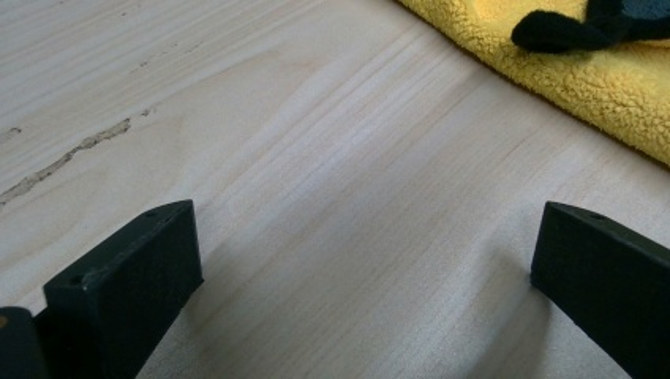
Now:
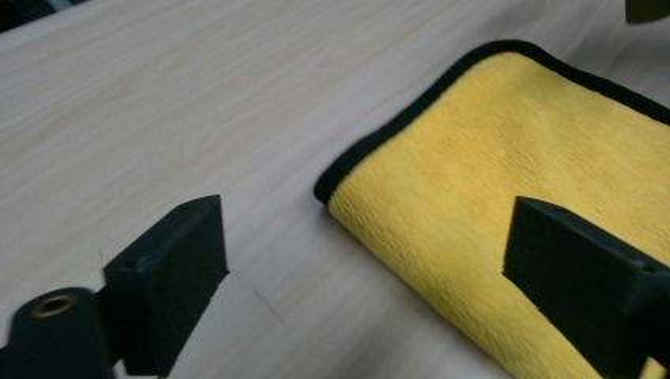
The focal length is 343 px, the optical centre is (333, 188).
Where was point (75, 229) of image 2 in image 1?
out of view
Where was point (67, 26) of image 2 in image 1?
out of view
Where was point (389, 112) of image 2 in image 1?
out of view
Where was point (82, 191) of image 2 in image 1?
out of view
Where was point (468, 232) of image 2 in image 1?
out of view
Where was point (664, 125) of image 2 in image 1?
out of view
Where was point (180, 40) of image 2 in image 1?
out of view
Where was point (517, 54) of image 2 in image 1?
out of view
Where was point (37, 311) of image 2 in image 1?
on the gripper
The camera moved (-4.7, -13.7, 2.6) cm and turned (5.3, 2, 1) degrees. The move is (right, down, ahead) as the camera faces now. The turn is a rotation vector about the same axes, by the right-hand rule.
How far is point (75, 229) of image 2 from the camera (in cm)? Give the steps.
Match in image 1: out of view, so can't triangulate
Depth ≈ 15.9 cm
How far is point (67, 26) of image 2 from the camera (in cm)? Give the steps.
Match in image 1: out of view, so can't triangulate
Depth ≈ 24.7 cm
